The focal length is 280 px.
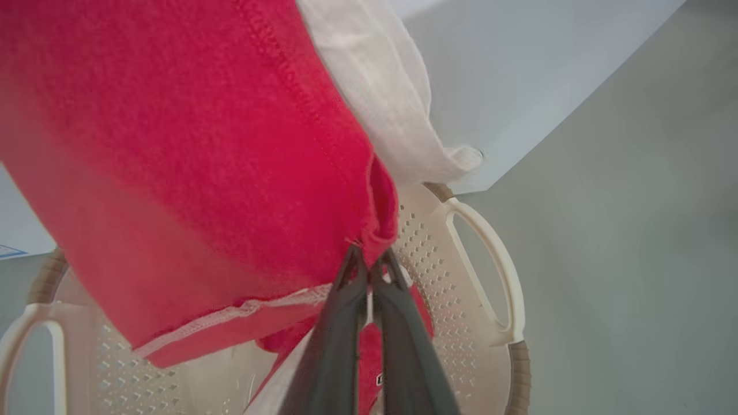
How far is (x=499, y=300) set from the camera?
1.250 ft

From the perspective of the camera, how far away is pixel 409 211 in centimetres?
27.6

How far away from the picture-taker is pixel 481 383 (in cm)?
20.2

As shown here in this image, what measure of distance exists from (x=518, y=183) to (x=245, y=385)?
0.47 meters

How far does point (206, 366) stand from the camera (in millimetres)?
250

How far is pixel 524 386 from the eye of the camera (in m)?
0.18

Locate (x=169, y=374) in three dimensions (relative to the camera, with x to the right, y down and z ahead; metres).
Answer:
(-0.175, 0.136, 0.235)

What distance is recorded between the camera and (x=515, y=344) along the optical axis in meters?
0.19

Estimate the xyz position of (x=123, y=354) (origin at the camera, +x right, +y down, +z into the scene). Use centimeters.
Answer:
(-18.6, 10.3, 20.1)

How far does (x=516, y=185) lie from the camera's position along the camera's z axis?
466 mm

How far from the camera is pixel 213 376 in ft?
0.79
